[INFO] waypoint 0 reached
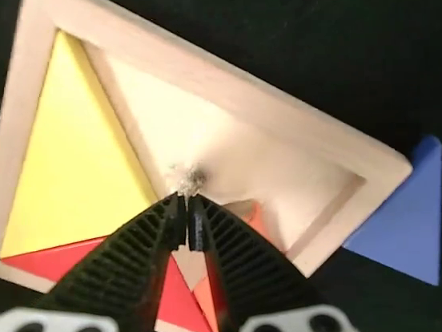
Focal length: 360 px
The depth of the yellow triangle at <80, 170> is 12.4 cm.
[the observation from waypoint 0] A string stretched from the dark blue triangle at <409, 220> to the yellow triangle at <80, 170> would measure 11.5 cm.
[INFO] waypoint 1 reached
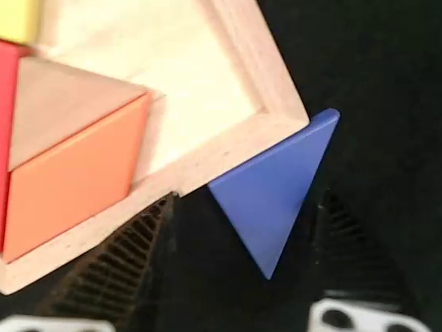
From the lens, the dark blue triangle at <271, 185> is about 12.6 cm away.
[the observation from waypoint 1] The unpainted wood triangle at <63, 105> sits 11.0 cm from the camera.
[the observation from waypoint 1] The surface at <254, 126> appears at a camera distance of 12.0 cm.
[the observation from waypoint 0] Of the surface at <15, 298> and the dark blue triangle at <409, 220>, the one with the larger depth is the surface at <15, 298>.
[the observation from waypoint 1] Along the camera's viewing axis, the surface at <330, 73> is 12.0 cm out.
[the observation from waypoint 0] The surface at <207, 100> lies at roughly 11.1 cm from the camera.
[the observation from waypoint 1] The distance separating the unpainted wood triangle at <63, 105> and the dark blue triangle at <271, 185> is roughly 7.2 cm.
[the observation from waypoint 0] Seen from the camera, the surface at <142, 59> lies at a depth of 10.3 cm.
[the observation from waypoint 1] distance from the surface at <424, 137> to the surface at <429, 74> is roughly 2.3 cm
